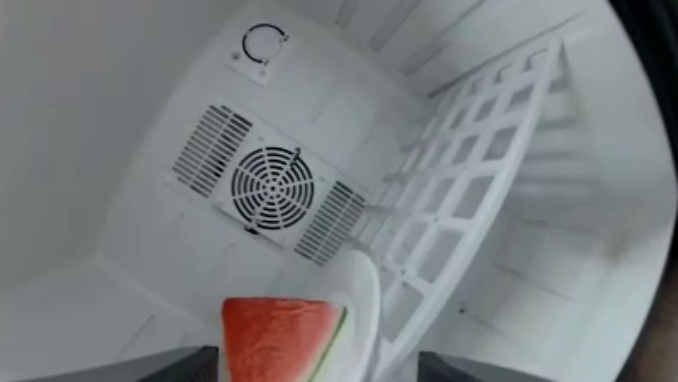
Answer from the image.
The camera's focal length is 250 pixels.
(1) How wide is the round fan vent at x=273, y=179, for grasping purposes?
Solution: 0.082m
